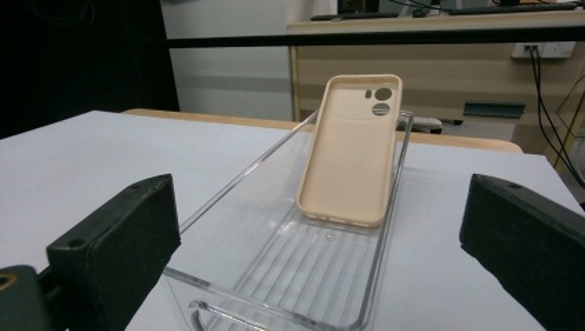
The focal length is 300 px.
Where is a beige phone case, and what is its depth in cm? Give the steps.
Position in the image: (344, 189)
Edges: (313, 139), (393, 153)
Size in pixels = sqrt((393 - 313)**2 + (153 - 139)**2) = 81 px
Physical size ~ 7.9 cm
Distance = focal length * physical size / size in pixels = 300 * 7.9 / 81 = 29.3 cm
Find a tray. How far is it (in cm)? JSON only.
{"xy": [271, 269], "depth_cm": 21.9}
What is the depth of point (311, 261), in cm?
22.4
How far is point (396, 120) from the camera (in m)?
0.29
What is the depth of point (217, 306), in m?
0.13
